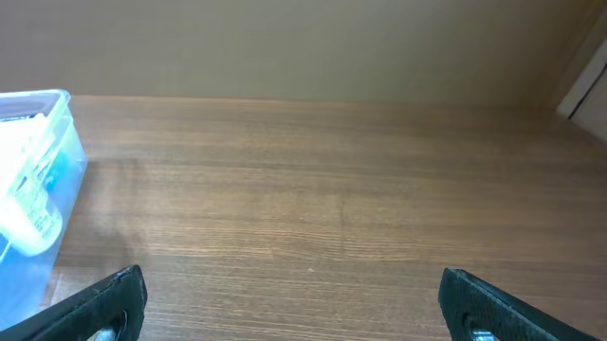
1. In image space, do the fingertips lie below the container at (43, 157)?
yes
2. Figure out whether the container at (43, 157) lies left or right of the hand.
left
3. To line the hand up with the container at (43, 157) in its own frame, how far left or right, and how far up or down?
left 9.0in, down 1.2in
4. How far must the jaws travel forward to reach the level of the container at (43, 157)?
6.9in
